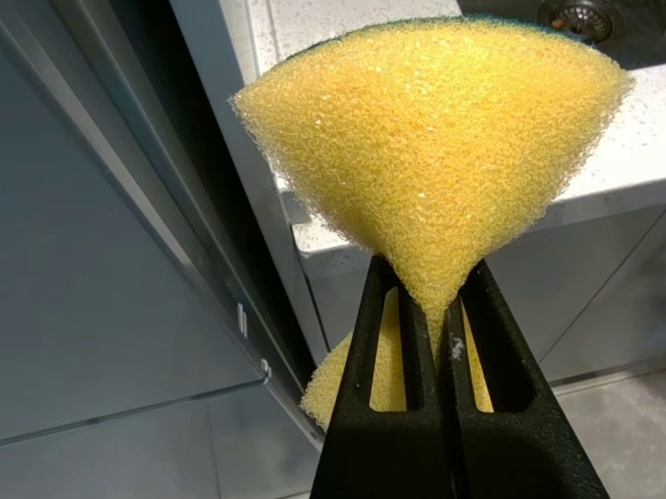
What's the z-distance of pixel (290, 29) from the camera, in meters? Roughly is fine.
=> 0.48 meters
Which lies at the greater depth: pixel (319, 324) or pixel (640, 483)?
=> pixel (640, 483)
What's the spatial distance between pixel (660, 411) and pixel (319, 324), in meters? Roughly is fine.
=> 0.74 meters
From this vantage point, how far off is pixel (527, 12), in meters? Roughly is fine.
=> 0.80 meters
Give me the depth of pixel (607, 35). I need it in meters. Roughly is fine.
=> 0.76 meters
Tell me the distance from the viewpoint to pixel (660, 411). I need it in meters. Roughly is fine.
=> 0.93 meters
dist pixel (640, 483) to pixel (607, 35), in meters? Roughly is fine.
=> 0.70 meters
